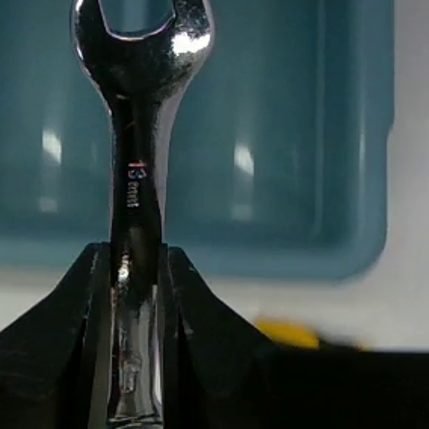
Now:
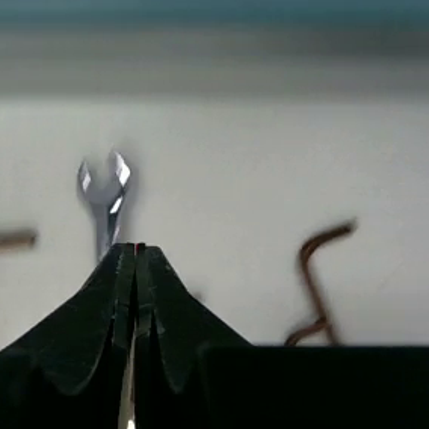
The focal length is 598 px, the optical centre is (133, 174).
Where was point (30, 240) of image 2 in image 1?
out of view
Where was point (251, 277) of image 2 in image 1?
out of view
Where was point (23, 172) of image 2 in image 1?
out of view
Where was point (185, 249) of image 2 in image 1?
out of view
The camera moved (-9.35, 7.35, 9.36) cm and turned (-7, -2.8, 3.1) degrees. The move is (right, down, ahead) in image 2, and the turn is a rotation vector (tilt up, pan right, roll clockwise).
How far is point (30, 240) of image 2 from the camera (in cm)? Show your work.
Same point in image 1: out of view, so can't triangulate
Estimated depth ≈ 32.1 cm
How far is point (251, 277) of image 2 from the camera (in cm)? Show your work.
Same point in image 1: out of view, so can't triangulate
Estimated depth ≈ 31.2 cm
